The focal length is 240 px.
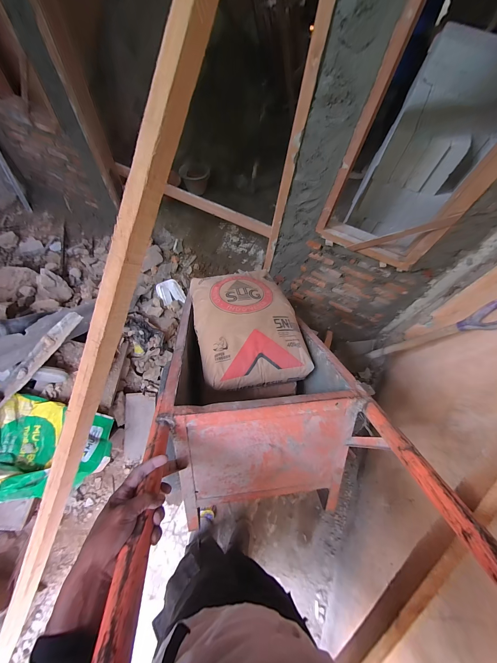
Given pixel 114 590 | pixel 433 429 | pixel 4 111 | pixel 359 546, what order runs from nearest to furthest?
pixel 114 590, pixel 433 429, pixel 359 546, pixel 4 111

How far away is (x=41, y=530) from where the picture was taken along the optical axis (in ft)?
2.090

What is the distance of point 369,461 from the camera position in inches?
47.36

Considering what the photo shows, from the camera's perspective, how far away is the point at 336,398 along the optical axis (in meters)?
0.609

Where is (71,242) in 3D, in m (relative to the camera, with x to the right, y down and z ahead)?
(-1.259, -0.630, 1.737)

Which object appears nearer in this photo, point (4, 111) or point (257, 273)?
point (257, 273)

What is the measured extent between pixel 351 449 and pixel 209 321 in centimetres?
107.5

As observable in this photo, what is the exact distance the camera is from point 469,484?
46.0 cm

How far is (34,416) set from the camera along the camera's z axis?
35.18 inches

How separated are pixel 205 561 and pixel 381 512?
28.88 inches

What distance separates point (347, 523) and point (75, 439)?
1238 mm

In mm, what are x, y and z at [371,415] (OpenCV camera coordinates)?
(294, 199, 583)

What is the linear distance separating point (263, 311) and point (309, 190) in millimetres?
627

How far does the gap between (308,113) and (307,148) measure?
0.110 m

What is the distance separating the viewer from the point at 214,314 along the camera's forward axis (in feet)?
2.836

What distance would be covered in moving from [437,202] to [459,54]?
714 mm

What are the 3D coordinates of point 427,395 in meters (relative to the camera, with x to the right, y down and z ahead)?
(0.759, 0.270, 1.036)

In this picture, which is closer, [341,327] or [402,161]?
[402,161]

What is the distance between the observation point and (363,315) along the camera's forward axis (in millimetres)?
1548

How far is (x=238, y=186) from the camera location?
2.146 m

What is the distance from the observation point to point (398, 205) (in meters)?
1.215

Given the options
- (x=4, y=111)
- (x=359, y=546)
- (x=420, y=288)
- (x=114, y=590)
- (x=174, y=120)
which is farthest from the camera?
(x=4, y=111)
